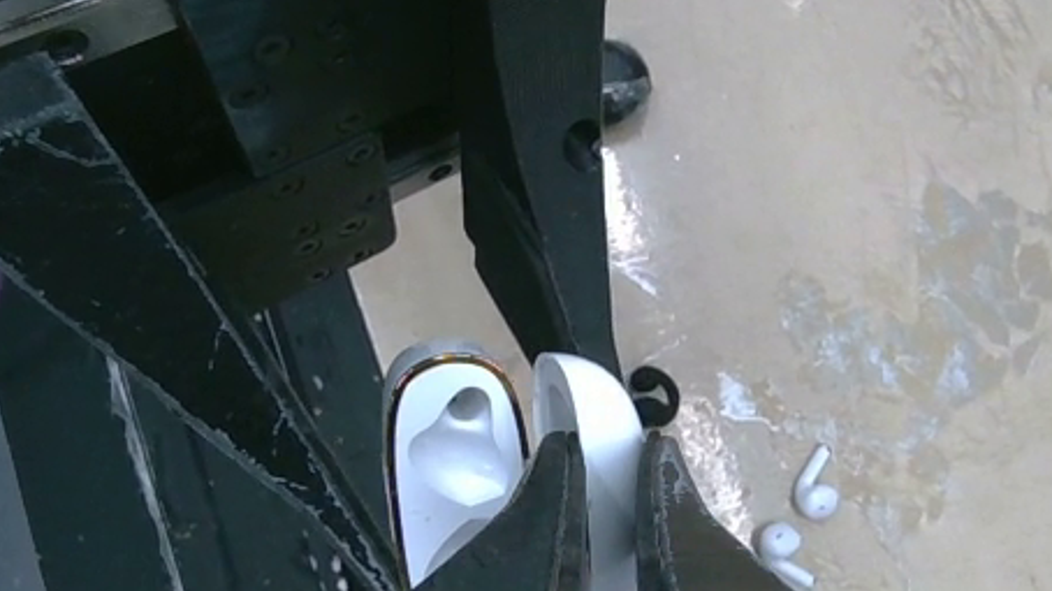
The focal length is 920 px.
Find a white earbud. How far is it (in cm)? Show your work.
Location: (819, 501)
Edges: (815, 450), (815, 520)
Size in the image = 520 − 450 = 70 px
Physical size ≈ 3.0 cm
Distance from the camera = focal length × physical size / size in the image = 920 × 3.0 / 70 = 39.4 cm
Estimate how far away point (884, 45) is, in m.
0.44
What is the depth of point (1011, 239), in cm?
42.4
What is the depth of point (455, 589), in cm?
8.3
